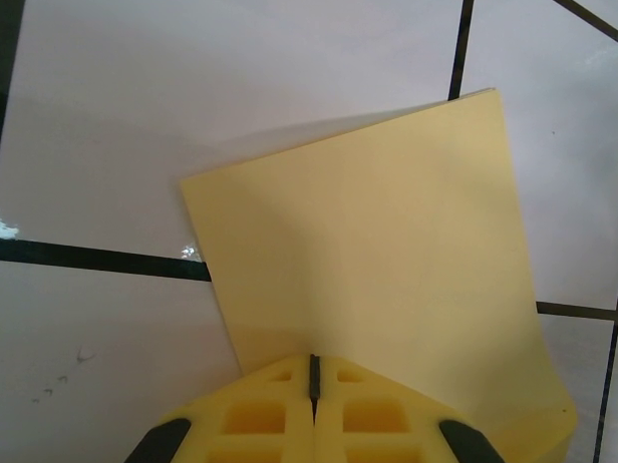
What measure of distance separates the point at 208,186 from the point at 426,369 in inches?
3.08

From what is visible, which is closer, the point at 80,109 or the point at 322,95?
the point at 80,109

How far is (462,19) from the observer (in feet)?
0.36

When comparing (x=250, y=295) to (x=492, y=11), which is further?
(x=492, y=11)

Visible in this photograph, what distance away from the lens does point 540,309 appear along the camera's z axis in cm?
13.2

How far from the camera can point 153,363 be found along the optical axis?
0.08 metres

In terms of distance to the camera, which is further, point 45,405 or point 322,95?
point 322,95

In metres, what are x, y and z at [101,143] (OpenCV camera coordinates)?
(-0.039, -0.017, 0.074)

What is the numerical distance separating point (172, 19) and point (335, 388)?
0.08m

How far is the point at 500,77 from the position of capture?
0.12m

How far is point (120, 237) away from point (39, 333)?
0.02 metres

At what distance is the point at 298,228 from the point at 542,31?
0.339ft

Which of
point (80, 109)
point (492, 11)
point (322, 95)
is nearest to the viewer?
point (80, 109)

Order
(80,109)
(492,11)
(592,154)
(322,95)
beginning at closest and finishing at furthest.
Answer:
(80,109)
(322,95)
(492,11)
(592,154)

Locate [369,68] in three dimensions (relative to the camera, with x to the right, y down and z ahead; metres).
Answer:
(0.015, -0.040, 0.098)

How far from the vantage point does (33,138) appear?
7.0cm

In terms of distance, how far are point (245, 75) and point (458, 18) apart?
65mm

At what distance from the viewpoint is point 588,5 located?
0.13m

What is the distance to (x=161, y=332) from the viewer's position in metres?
0.08

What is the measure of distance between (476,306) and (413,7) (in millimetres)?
86

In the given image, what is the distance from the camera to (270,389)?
0.245 ft

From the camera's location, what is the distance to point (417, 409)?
6.7 cm

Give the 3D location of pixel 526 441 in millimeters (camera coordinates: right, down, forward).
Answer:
(72, 70, 131)
